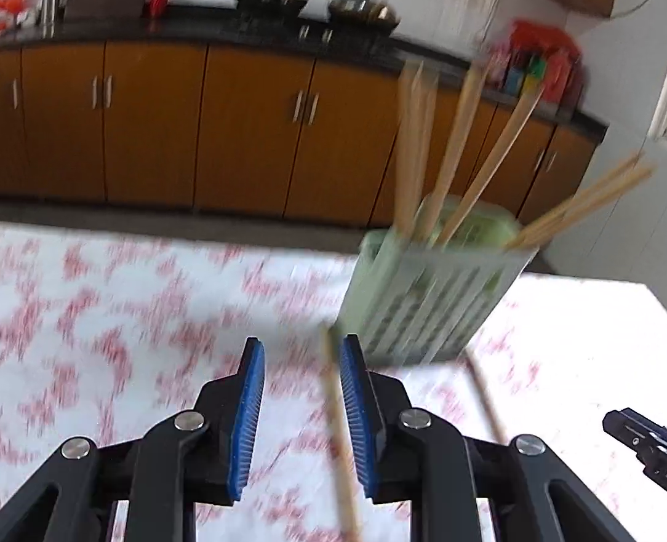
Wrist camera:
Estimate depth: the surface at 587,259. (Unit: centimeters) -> 170.8 centimeters.
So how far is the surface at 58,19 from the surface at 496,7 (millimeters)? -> 2281 millimeters.
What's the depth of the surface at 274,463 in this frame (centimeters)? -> 24.1 centimeters.
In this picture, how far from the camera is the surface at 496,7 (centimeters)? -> 157.8 centimeters.
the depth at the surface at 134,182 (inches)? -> 52.3 inches.
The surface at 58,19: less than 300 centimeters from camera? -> Yes.
